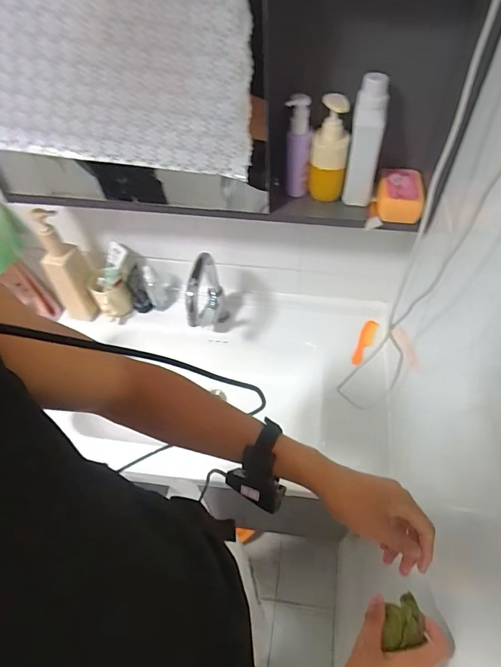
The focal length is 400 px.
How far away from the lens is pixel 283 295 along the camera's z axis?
101.0 cm

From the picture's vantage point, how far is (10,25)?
0.489 m

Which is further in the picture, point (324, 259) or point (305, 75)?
point (324, 259)

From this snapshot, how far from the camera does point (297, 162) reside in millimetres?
667

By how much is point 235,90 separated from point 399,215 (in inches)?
13.13

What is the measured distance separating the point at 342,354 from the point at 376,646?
0.629m

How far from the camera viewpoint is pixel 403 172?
2.181 feet

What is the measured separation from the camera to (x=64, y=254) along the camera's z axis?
881 mm

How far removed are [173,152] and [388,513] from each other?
570 mm

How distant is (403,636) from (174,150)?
686 millimetres

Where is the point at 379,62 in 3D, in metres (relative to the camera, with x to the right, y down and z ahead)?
(0.190, -0.396, 0.575)

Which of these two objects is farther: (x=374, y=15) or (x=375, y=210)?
(x=375, y=210)

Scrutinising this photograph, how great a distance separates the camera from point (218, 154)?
1.989ft

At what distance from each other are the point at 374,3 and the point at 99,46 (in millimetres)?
328

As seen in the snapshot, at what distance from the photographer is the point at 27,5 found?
47.1 cm

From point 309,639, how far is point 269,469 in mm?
1138

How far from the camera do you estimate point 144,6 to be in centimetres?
45.9

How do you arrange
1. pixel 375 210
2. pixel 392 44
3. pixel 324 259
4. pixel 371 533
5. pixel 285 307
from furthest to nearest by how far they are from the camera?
pixel 285 307
pixel 324 259
pixel 375 210
pixel 392 44
pixel 371 533

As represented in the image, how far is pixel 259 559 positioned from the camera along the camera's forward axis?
1.456 m

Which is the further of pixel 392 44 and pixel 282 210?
pixel 282 210

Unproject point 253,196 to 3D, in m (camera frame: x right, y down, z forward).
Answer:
(0.011, -0.405, 1.187)

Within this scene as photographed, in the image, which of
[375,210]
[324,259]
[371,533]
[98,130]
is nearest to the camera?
[371,533]

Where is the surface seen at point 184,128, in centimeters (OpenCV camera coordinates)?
(-9.3, -29.3, 58.3)
